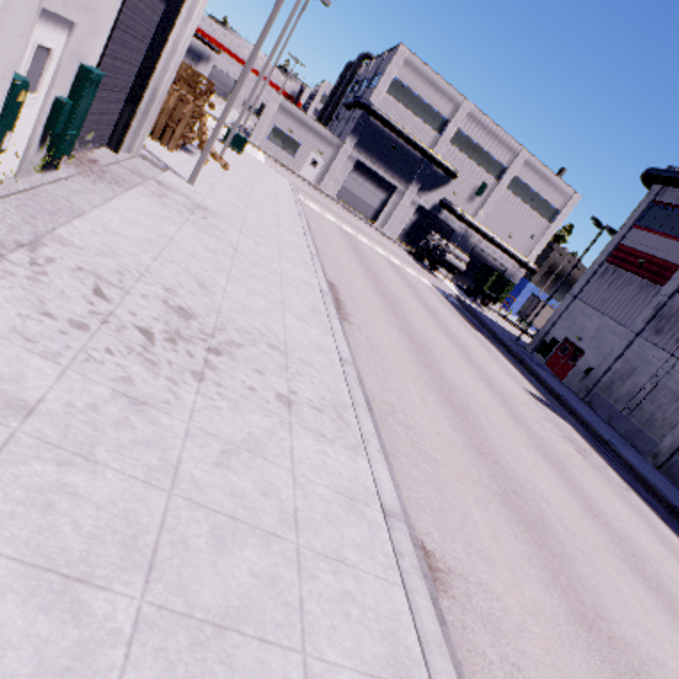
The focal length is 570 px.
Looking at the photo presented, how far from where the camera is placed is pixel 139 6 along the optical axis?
43.5 ft

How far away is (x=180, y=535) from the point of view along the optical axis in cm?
437

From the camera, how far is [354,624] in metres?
4.53

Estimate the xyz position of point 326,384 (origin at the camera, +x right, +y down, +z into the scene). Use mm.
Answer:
(-206, 812, 9506)

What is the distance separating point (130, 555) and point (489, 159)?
213 ft

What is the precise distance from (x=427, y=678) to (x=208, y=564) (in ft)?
6.86

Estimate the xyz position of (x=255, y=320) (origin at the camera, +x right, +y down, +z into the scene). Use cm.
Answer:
(-147, -25, 1033)

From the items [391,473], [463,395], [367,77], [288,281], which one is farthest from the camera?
[367,77]

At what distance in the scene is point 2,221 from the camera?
827 centimetres

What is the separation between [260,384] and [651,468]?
24.5 metres

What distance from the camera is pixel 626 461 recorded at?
76.2 feet

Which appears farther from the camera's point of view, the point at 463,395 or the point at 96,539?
the point at 463,395

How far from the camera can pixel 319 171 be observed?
61.8 meters

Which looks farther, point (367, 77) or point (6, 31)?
point (367, 77)

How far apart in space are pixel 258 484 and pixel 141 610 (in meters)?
2.19

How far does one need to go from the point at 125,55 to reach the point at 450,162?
52.8 metres

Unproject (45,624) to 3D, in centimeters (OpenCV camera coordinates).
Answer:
(-168, 164, 312)

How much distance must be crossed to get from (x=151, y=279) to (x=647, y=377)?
97.7 feet

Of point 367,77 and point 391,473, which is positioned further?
point 367,77

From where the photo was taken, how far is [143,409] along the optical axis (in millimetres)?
5717

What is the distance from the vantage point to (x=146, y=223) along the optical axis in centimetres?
1180

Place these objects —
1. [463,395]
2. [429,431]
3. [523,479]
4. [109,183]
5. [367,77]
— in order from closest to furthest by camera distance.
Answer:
[429,431], [523,479], [109,183], [463,395], [367,77]

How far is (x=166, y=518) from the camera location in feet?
14.7
